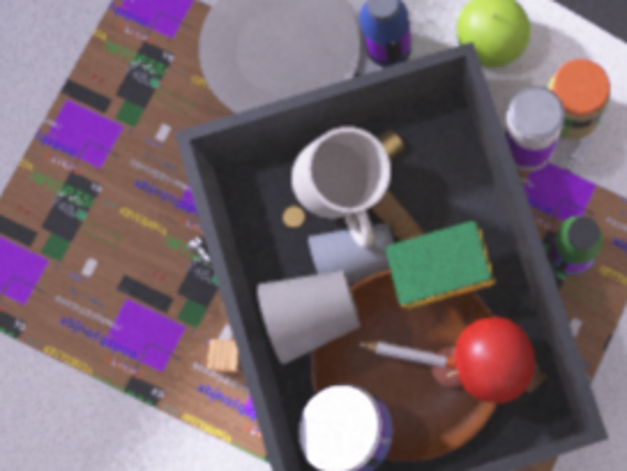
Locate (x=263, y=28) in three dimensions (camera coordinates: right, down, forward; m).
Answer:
(-0.052, -0.223, 1.253)

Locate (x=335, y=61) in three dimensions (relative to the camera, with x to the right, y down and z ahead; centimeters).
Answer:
(2.4, -18.6, 123.1)

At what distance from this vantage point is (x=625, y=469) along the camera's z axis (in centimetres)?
112.7

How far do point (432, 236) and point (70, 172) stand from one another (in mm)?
413

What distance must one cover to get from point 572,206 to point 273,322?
35.1 cm

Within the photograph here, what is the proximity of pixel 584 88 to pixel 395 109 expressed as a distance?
8.13 inches

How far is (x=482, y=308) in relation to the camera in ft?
3.652

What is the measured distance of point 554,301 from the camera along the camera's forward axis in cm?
104.7

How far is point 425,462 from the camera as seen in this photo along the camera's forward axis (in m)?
1.149

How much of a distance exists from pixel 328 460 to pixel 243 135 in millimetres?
328

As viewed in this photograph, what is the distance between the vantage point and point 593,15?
1.956m

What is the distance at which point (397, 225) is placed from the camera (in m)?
1.172

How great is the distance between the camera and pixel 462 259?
106.0 cm

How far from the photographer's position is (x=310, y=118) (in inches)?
45.58

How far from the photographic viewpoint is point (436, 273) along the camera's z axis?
106.4 cm

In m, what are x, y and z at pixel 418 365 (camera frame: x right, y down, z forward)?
(0.106, 0.132, 1.156)
